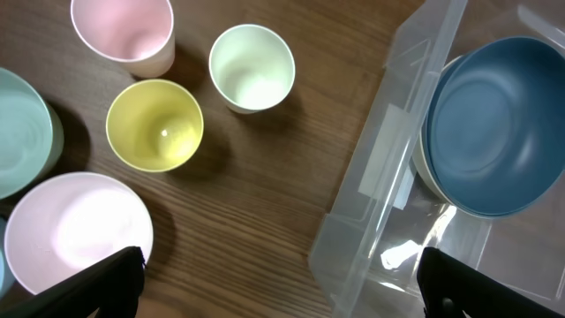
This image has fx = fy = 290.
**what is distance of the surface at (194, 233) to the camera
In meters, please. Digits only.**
0.321

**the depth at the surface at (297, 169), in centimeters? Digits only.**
34.8

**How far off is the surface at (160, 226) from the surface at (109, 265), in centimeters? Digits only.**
25.5

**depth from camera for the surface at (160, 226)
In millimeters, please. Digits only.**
313

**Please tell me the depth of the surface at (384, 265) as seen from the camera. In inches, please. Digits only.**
14.6

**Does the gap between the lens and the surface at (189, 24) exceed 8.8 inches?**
yes

